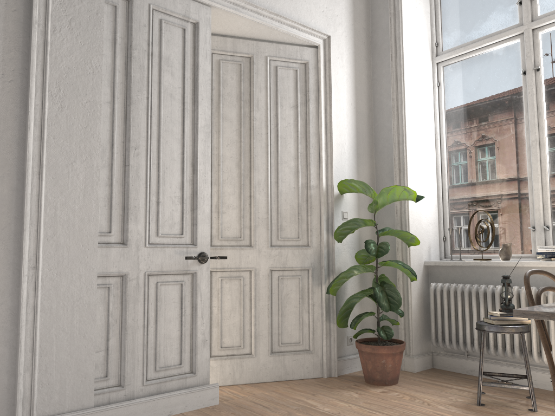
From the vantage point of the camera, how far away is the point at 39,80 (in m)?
2.70

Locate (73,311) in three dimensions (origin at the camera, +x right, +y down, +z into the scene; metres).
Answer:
(-1.15, 0.56, 2.73)

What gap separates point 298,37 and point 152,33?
1.34 metres

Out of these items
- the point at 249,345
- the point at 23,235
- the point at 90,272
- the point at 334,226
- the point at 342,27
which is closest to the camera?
the point at 23,235

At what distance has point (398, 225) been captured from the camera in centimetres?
427

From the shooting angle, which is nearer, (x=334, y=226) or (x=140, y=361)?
(x=140, y=361)

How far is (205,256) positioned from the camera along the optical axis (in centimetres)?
327

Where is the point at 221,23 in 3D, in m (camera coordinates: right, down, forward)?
(-0.44, -1.49, 3.78)

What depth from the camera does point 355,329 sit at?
3794mm

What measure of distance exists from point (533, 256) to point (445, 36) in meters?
2.23

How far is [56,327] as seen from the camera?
2.66m

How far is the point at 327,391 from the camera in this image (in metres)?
3.54

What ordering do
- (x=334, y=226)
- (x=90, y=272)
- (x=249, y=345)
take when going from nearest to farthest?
1. (x=90, y=272)
2. (x=249, y=345)
3. (x=334, y=226)

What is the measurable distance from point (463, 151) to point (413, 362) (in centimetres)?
194

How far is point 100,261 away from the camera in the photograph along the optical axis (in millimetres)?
2862

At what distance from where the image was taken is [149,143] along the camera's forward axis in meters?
3.15

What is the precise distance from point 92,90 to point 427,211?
3011mm

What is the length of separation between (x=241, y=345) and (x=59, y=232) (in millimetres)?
1709

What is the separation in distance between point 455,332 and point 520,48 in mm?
2446

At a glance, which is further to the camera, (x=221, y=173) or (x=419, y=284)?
(x=419, y=284)

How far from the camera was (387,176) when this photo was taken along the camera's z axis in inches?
174

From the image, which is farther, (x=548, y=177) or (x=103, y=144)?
(x=548, y=177)

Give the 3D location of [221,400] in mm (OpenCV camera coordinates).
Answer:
(-385, 1307, 3332)
